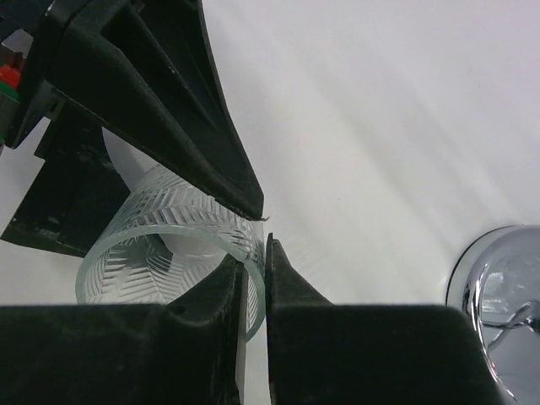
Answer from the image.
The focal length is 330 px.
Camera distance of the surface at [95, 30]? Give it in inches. 3.1 inches
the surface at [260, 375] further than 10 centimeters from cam Yep
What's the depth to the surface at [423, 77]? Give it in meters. 0.284 meters
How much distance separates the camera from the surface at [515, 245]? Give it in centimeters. 24.1 centimeters
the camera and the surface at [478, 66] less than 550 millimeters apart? Yep
